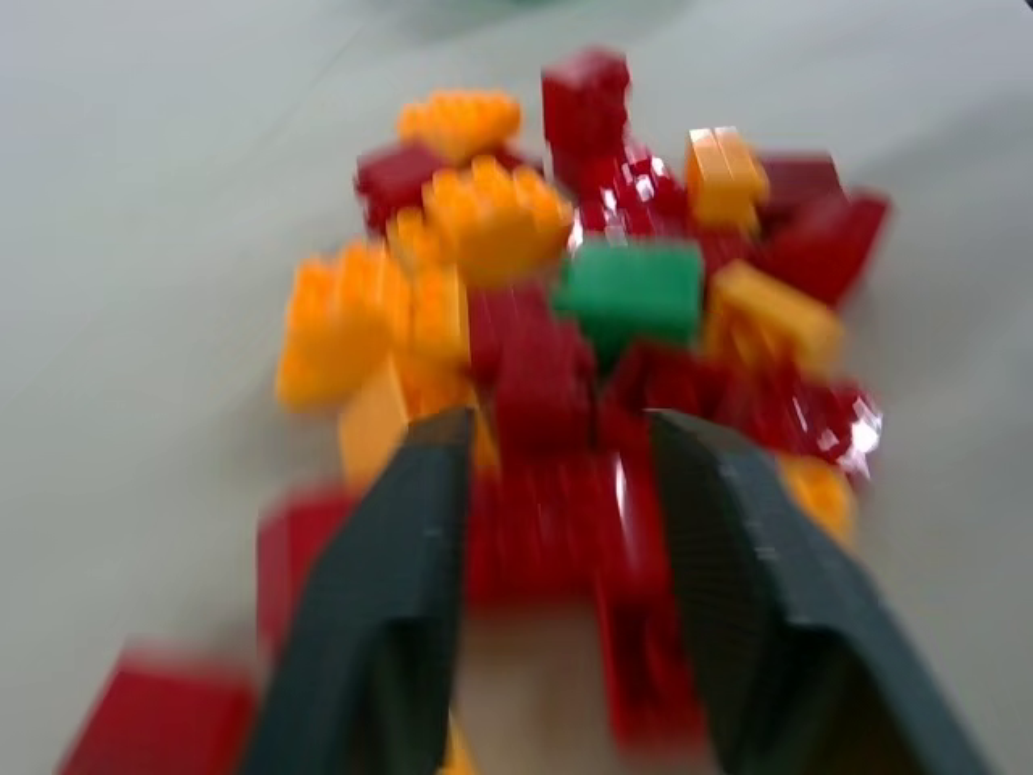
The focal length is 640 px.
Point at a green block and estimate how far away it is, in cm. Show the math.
Position in the image: (625, 291)
Opposite edges: (552, 304), (701, 304)
Size in pixels = 701 - 552 = 149 px
True size ≈ 4.1 cm
Depth = focal length × true size / size in pixels = 640 × 4.1 / 149 = 17.6 cm
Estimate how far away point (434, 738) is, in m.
0.08
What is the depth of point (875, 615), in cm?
6.7
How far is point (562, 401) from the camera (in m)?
0.15
